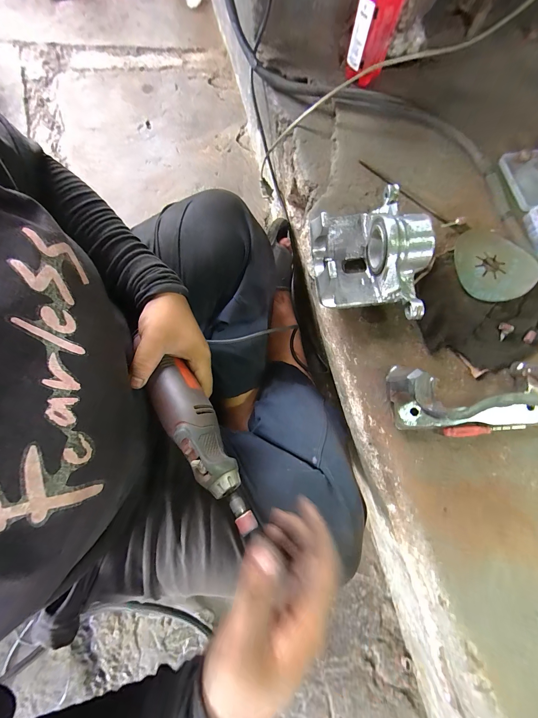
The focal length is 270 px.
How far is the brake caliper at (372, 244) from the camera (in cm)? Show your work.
Opposite edges: (389, 184), (389, 303)
True size across the view ≈ 14.8 cm
Size in the image = 303 − 184 = 119 px
Depth = focal length × true size / size in the image = 270 × 14.8 / 119 = 33.6 cm
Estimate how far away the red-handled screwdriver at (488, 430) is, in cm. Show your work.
Opposite edges: (443, 435), (524, 425)
True size across the view ≈ 9.8 cm
Size in the image = √((524 − 443)² + (435 − 425)²) = 82 px
Depth = focal length × true size / size in the image = 270 × 9.8 / 82 = 32.3 cm
